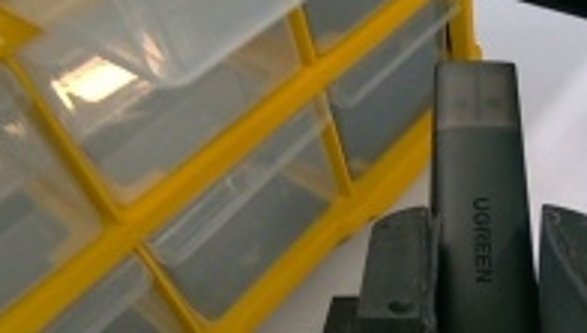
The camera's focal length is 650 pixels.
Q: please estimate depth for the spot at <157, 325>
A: The spot at <157, 325> sits about 12.8 inches away.
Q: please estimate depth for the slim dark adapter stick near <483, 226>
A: The slim dark adapter stick near <483, 226> sits about 3.6 inches away.
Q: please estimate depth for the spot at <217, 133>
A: The spot at <217, 133> sits about 12.2 inches away.
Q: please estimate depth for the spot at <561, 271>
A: The spot at <561, 271> sits about 3.2 inches away.
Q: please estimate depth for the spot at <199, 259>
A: The spot at <199, 259> sits about 13.0 inches away.
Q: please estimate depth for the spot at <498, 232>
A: The spot at <498, 232> sits about 3.5 inches away.
